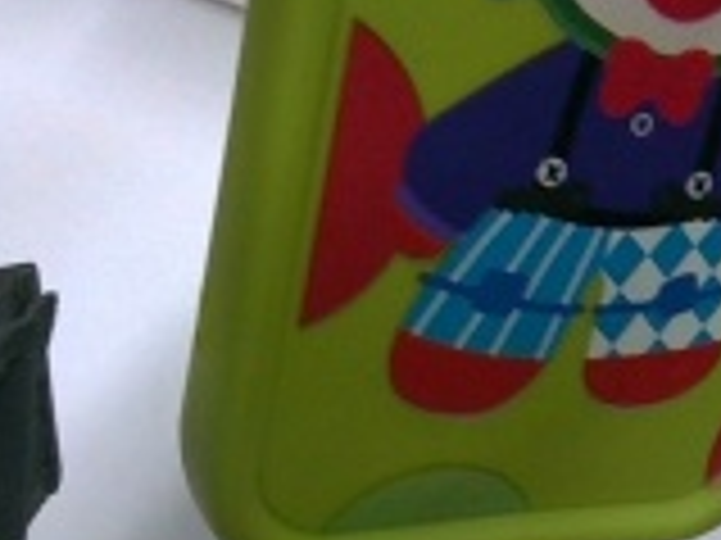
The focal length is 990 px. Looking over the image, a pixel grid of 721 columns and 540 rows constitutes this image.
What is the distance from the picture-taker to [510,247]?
9.5 centimetres

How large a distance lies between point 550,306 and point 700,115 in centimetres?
2.4

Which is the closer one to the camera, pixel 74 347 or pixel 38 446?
pixel 38 446

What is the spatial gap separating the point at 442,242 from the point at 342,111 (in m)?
0.017

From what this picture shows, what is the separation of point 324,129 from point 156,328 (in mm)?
199

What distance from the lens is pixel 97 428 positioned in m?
0.253

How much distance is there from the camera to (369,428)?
0.326 ft

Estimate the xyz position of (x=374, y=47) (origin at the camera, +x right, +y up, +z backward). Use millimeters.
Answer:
(1, 18, -82)

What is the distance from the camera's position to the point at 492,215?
92 millimetres

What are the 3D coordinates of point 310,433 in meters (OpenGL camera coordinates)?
(-0.005, -0.016, -0.097)

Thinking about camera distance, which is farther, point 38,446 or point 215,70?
point 215,70

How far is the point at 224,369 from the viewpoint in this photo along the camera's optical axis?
92mm

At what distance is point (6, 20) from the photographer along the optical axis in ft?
1.219

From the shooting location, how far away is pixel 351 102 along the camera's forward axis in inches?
3.28

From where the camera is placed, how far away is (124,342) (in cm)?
27.1

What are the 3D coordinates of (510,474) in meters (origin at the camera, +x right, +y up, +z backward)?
(0.017, -0.023, -0.108)

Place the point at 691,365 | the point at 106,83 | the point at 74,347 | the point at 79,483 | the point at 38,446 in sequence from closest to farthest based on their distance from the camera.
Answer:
the point at 38,446 < the point at 691,365 < the point at 79,483 < the point at 74,347 < the point at 106,83

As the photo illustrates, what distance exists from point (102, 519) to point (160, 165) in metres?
0.121

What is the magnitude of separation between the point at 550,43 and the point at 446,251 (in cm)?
2.1

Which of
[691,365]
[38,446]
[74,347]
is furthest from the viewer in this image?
[74,347]

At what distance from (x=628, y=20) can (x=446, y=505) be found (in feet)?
0.178

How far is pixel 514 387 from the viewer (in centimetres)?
10.3
